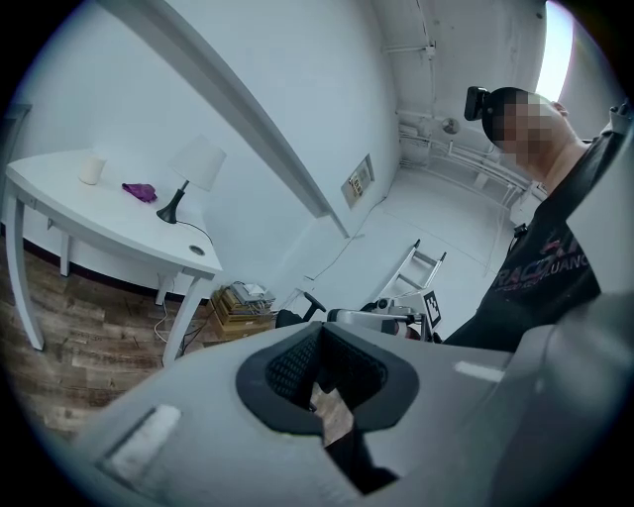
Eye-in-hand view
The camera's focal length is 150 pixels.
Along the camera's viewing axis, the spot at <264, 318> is 131.9cm out.
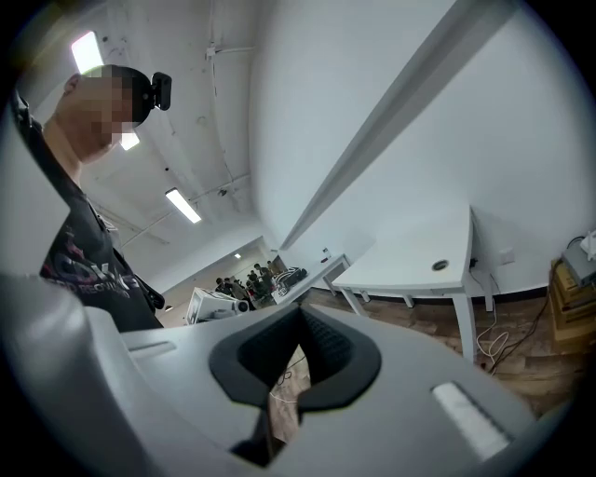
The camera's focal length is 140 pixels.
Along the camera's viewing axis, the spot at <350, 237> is 144.6cm out.
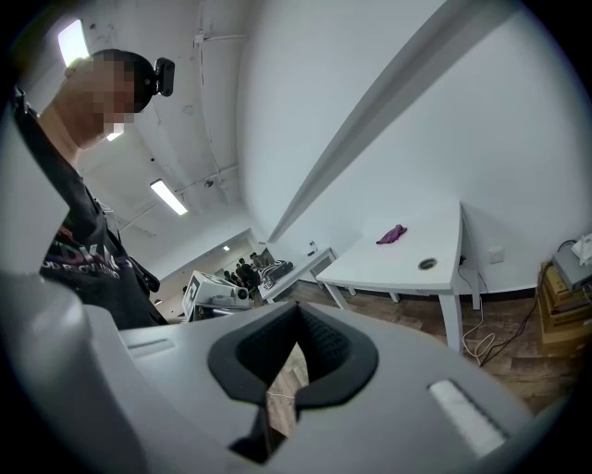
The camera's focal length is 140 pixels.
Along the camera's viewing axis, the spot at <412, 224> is 68.3cm out.
